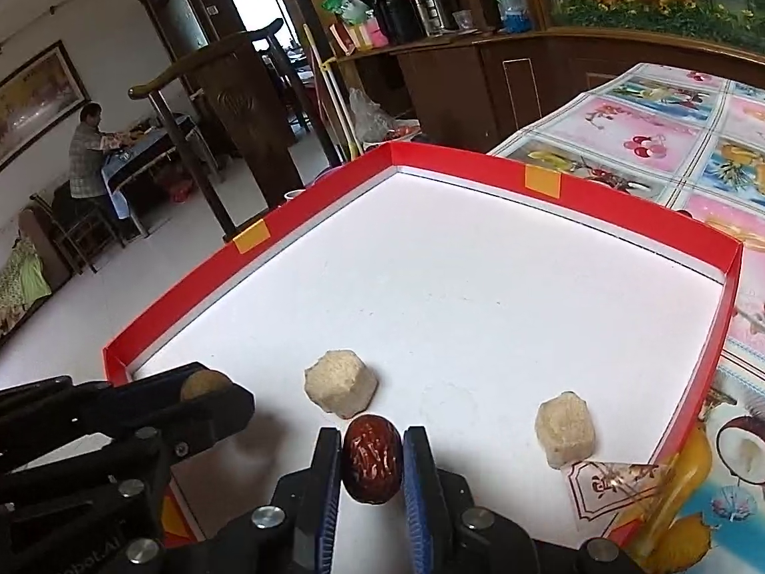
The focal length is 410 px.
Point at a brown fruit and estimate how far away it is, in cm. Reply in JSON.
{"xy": [371, 440], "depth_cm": 11.6}
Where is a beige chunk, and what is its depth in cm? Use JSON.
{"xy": [564, 422], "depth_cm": 12.8}
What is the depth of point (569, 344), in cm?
16.3
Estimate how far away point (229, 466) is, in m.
0.17
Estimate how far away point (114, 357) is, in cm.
23.0
